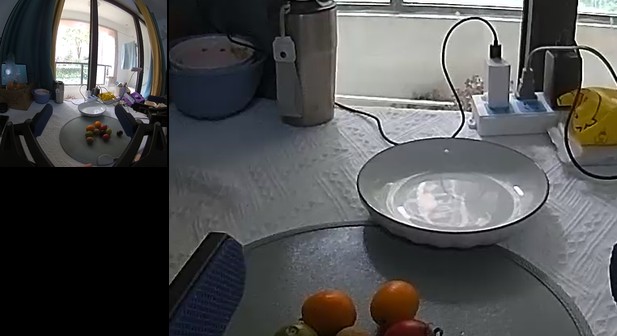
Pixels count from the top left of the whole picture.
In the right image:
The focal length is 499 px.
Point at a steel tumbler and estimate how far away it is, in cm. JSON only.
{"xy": [306, 57], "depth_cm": 59.2}
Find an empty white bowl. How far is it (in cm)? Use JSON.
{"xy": [451, 190], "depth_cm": 48.9}
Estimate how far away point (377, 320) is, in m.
0.32
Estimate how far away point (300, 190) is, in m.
0.49
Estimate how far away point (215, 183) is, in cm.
49.0
